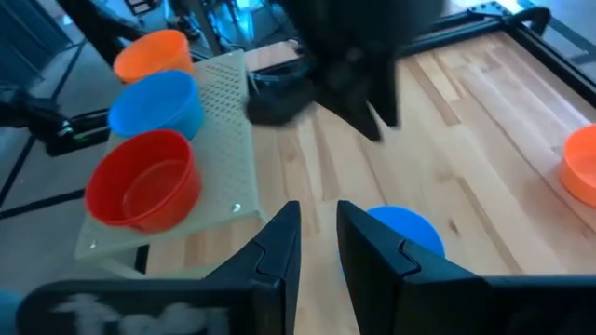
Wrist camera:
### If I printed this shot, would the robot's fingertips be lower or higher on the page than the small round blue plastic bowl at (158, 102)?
The robot's fingertips are lower in the shot.

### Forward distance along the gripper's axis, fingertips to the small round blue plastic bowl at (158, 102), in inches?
12.7 in.

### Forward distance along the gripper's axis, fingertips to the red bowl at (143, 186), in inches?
9.2 in.

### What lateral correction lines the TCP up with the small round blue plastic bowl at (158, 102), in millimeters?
Roughly 199 mm to the left for the small round blue plastic bowl at (158, 102).

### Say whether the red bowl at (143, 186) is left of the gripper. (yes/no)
Yes

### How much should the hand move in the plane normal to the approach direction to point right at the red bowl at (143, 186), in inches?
The alignment correction needed for the red bowl at (143, 186) in the gripper's own frame is 7.6 in to the left and 3.7 in down.

